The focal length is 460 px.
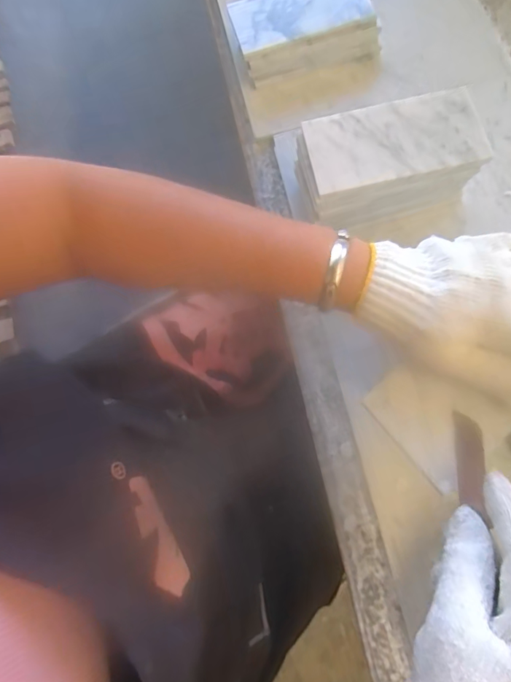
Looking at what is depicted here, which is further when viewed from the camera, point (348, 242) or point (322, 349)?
point (322, 349)

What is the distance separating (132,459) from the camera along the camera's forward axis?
0.292 m

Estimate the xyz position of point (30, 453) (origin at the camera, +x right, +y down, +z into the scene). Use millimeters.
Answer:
(-104, 51, 236)

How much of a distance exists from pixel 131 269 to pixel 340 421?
0.230m

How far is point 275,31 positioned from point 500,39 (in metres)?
0.264

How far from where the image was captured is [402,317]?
285 mm

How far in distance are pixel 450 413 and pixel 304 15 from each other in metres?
0.447

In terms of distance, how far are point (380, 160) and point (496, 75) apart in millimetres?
229

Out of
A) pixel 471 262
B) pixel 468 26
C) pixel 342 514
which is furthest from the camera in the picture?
pixel 468 26

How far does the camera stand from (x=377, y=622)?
0.385 meters

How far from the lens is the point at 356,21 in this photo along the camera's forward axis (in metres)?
0.461

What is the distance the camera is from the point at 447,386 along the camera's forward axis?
0.296 m

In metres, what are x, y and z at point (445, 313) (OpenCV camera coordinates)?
(0.117, -0.017, 0.275)

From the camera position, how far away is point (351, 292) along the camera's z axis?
29.2cm

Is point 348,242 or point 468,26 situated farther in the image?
point 468,26

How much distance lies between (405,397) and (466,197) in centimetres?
25.4

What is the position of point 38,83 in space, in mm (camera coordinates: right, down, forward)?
(-779, -937, 1649)

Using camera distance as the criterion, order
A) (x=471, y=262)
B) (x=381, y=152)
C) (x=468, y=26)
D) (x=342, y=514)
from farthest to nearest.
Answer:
(x=468, y=26)
(x=342, y=514)
(x=381, y=152)
(x=471, y=262)

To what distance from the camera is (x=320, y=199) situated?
0.388 meters

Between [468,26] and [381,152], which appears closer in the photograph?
[381,152]

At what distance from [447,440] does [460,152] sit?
240 millimetres

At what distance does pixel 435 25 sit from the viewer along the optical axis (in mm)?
486

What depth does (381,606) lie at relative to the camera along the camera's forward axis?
1.274ft
